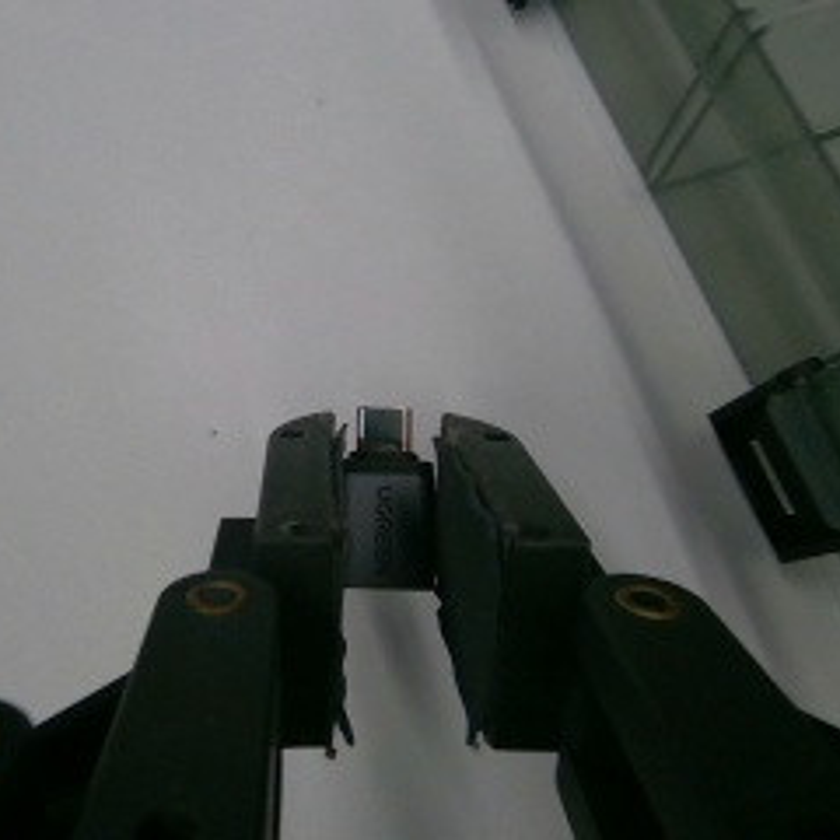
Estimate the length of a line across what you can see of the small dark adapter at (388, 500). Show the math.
Actual span ≈ 2.1 cm
Edges: (388, 411), (388, 586)
Span in the image = 586 - 411 = 175 px
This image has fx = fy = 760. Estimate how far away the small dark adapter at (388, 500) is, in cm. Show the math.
Depth = focal length * actual span / span in the image = 760 * 2.1 / 175 = 9.1 cm
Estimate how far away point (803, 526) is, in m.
0.116
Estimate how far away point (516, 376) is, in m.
0.140
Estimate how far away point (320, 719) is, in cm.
7.3
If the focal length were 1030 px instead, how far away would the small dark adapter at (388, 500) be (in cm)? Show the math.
Depth = focal length * actual span / span in the image = 1030 * 2.1 / 175 = 12.4 cm
